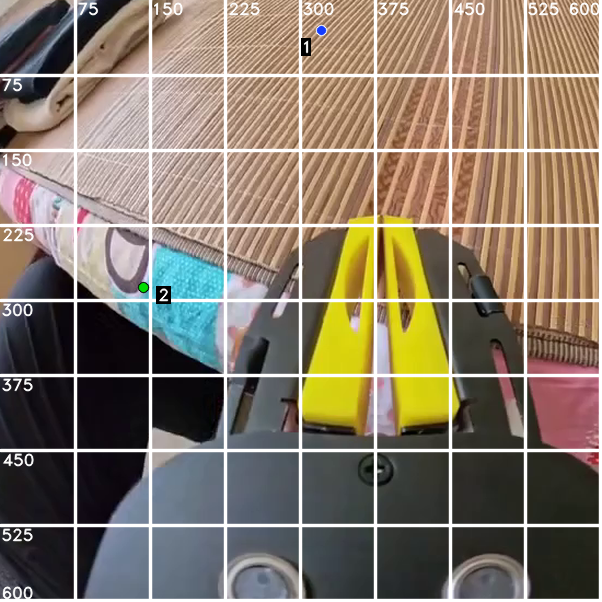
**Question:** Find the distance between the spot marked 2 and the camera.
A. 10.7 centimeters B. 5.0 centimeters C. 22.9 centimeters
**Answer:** C

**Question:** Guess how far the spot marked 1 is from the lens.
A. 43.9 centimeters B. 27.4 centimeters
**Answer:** B

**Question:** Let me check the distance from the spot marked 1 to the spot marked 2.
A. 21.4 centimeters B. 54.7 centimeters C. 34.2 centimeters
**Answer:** C

